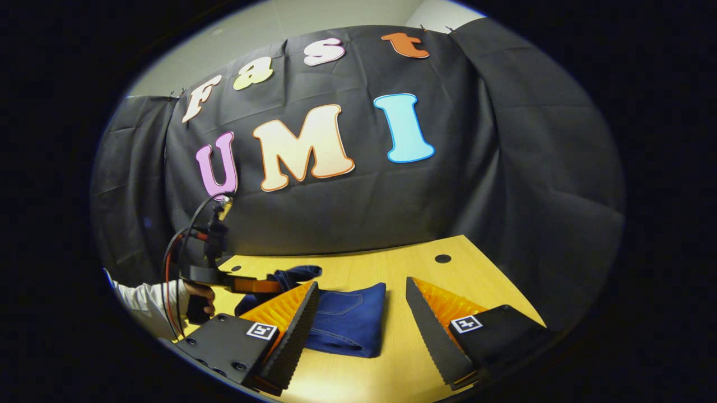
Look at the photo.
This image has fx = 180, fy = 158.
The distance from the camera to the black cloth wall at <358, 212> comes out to 0.647m.
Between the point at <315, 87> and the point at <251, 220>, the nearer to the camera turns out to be the point at <315, 87>.
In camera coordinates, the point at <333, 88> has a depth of 0.549m.
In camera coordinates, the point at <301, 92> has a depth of 0.550m.
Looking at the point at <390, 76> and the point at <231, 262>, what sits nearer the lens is the point at <390, 76>.
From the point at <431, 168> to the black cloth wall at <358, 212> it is 0.315m.
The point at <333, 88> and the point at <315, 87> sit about 0.078m from each other.
